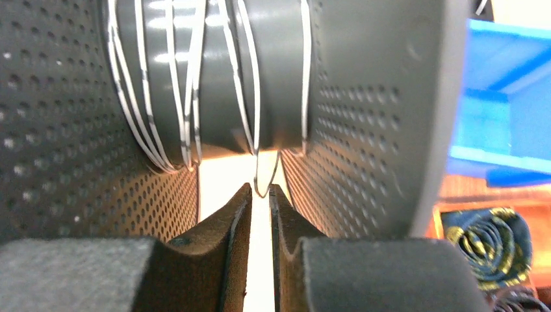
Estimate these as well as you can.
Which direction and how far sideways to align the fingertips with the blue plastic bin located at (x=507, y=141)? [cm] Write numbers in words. Right by thirty-two centimetres
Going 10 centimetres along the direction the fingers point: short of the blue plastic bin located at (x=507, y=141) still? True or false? True
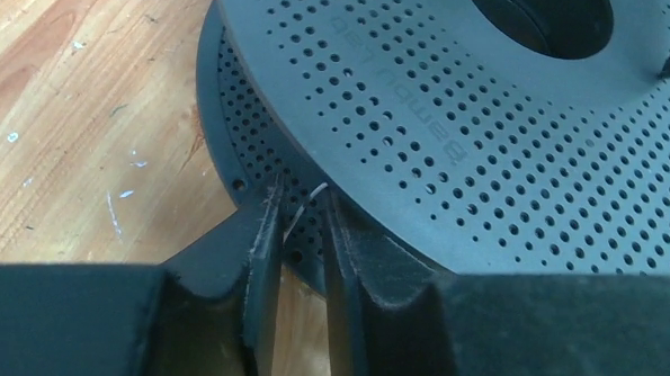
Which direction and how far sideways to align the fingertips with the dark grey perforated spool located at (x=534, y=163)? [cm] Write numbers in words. Right by six centimetres
